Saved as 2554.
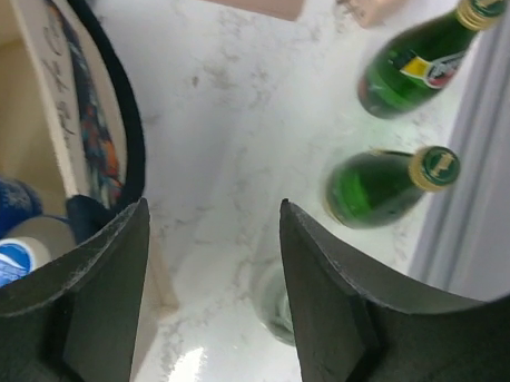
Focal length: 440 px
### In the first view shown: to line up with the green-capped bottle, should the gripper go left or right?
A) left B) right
B

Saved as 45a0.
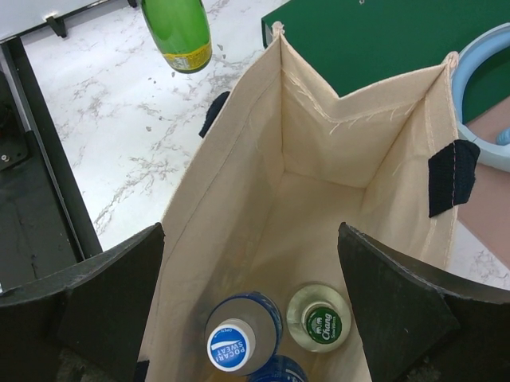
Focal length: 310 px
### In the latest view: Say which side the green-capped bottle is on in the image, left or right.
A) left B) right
A

